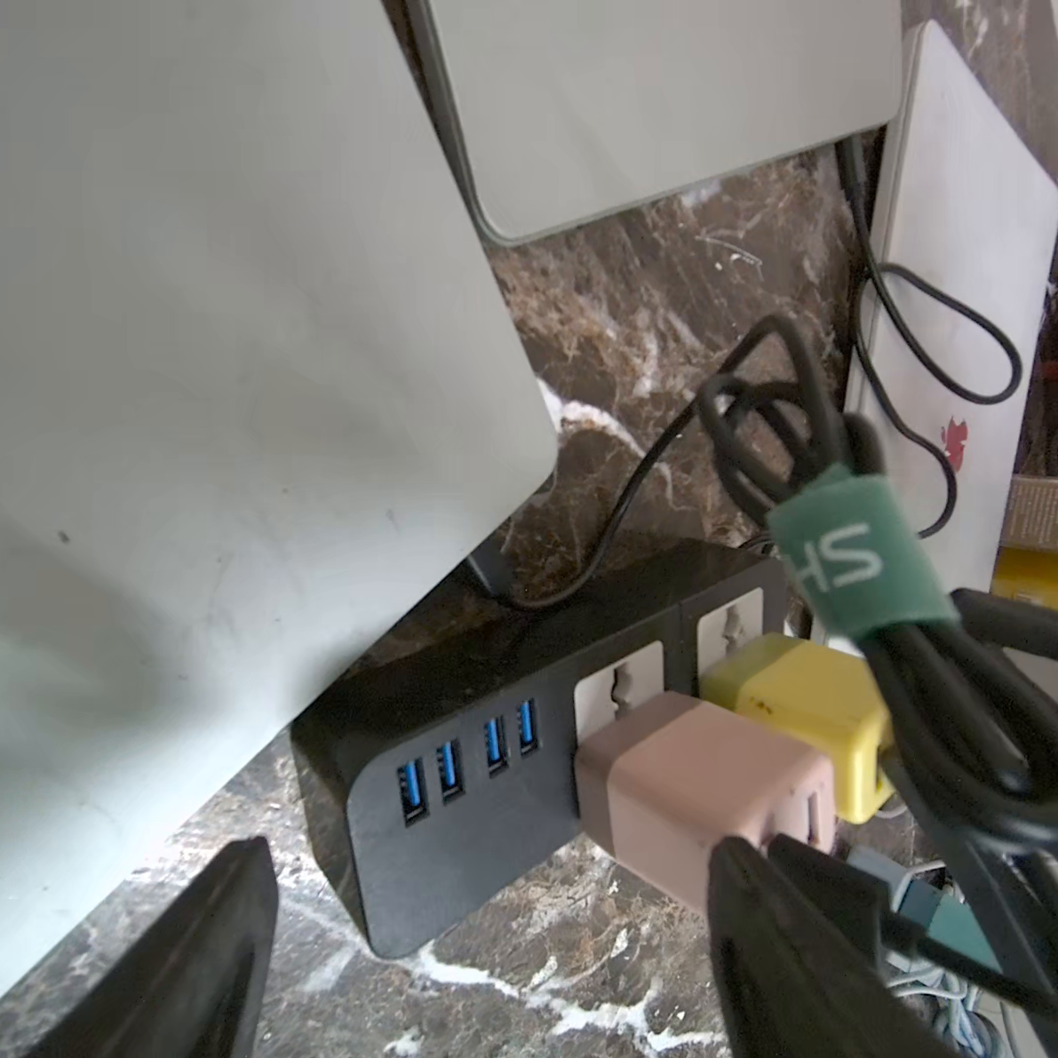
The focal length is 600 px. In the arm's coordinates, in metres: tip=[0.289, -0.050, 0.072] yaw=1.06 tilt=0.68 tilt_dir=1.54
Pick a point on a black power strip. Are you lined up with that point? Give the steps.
Black power strip: at (449, 832)
Where the gripper would land if lowered vertically: (391, 775)
Gap right in the image ≈ 0.013 m
Gap up in the image ≈ -0.018 m
Image right, in the arm's axes = (cos(yaw), sin(yaw)) = (cos(1.06), sin(1.06)) = (0.489, 0.872)
Image up, in the arm's axes = (-sin(yaw), cos(yaw)) = (-0.872, 0.489)
Move = gap right × image right + gap up × image up = 0.013 × (0.489, 0.872) + (-0.018) × (-0.872, 0.489) = (0.022, 0.003) m
Target = tip + move = (0.289, -0.050) + (0.022, 0.003) = (0.311, -0.047) m
Distance to move = √(0.022² + 0.003²) = 0.022 m
Lined up (within 0.02 m)? 0.022 ≥ 0.02, so no
